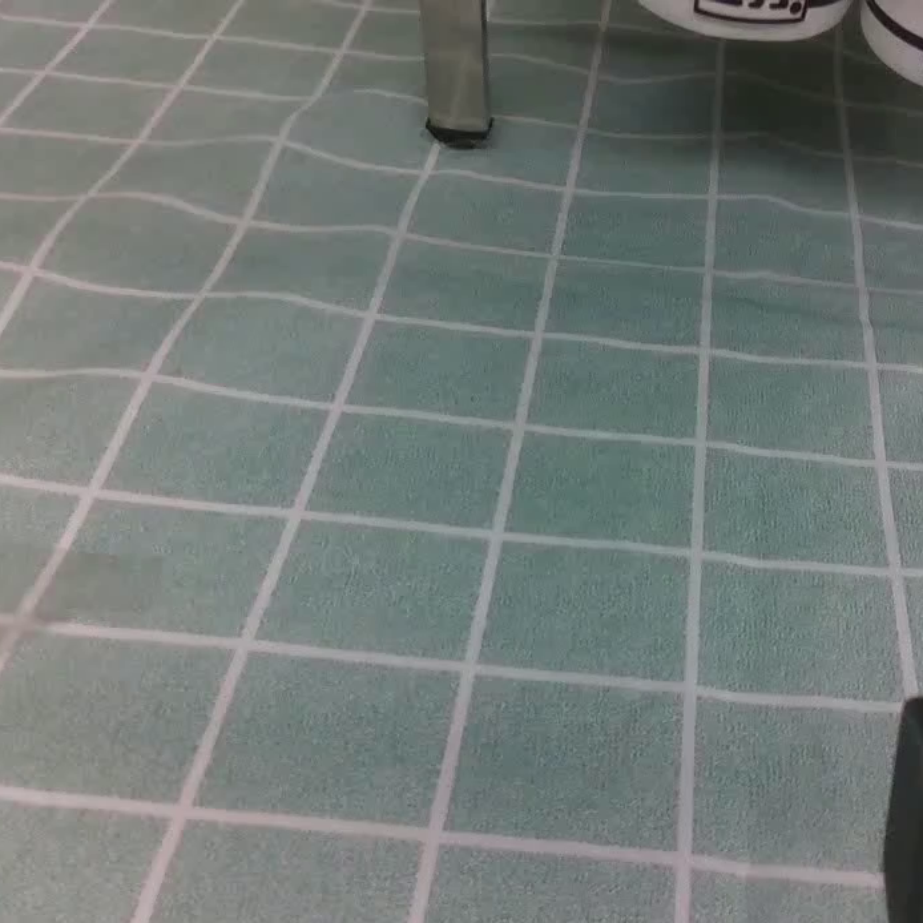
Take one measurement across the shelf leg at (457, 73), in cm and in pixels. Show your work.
Actual size ≈ 2.1 cm
Opposite edges: (425, 75), (488, 72)
Size in pixels = √((488 − 425)² + (75 − 72)²) = 63 px
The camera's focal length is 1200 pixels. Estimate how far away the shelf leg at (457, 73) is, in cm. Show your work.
Distance = focal length × actual size / size in pixels = 1200 × 2.1 / 63 = 40.0 cm
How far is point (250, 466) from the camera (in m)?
0.300
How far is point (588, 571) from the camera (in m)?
0.283
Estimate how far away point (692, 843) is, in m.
0.235
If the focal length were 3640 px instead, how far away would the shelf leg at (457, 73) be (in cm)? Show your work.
Distance = focal length × actual size / size in pixels = 3640 × 2.1 / 63 = 121.3 cm
